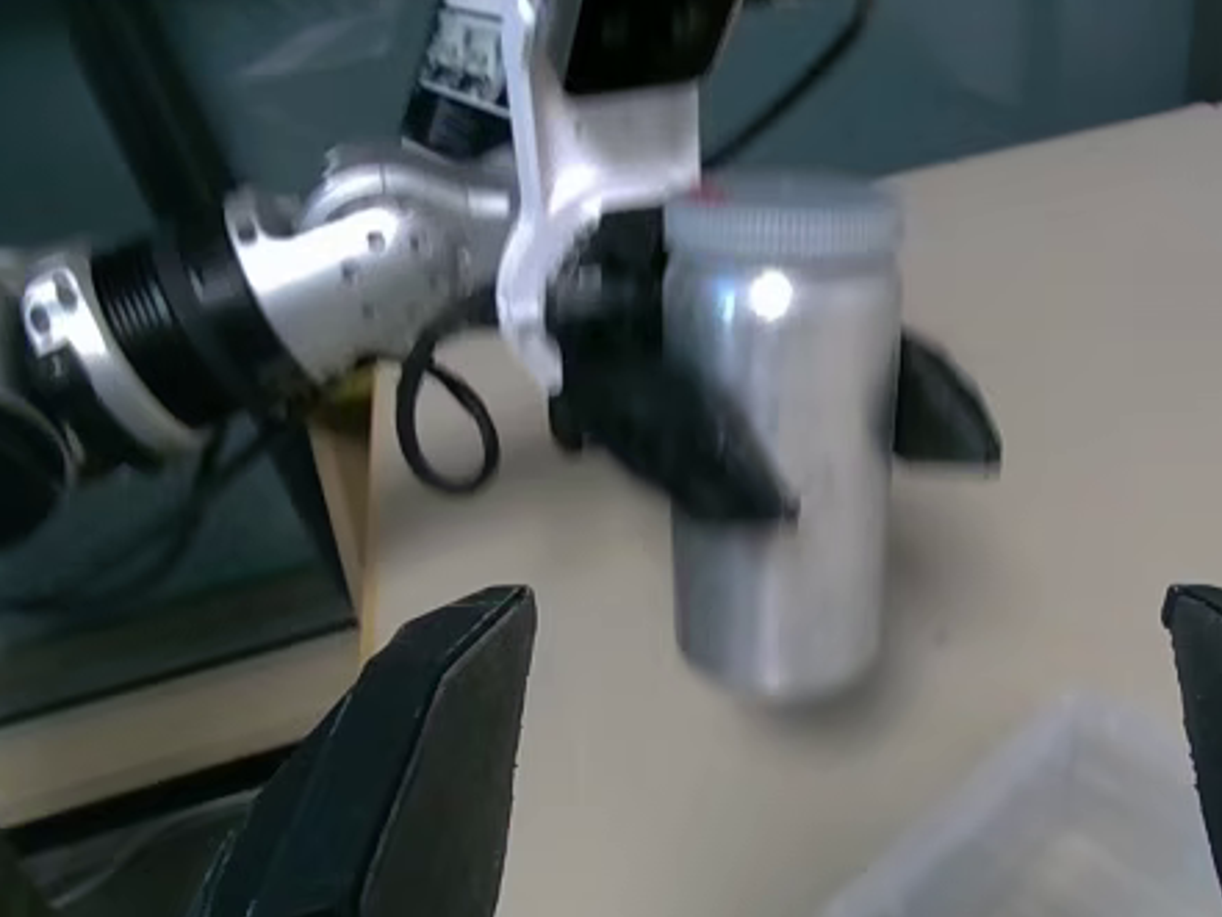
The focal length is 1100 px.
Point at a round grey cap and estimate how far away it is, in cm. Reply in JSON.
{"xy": [752, 217], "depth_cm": 23.8}
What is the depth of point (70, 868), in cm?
103.1
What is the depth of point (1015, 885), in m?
0.287
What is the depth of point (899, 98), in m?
1.205
